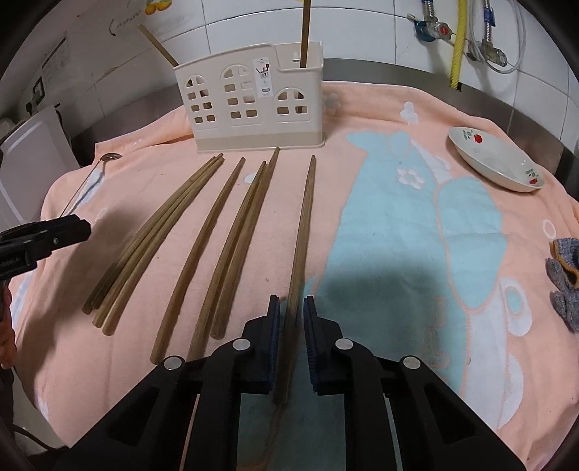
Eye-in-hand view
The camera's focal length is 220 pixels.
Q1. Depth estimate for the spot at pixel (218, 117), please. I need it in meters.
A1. about 0.248 meters

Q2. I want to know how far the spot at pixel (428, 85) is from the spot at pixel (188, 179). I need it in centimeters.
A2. about 42.1 centimeters

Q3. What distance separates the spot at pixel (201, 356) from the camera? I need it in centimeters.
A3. about 11.1 centimeters

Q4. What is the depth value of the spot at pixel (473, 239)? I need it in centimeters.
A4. about 14.5 centimeters

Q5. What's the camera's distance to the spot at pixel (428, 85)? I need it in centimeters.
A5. about 25.7 centimeters

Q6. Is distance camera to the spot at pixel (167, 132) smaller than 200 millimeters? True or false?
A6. false

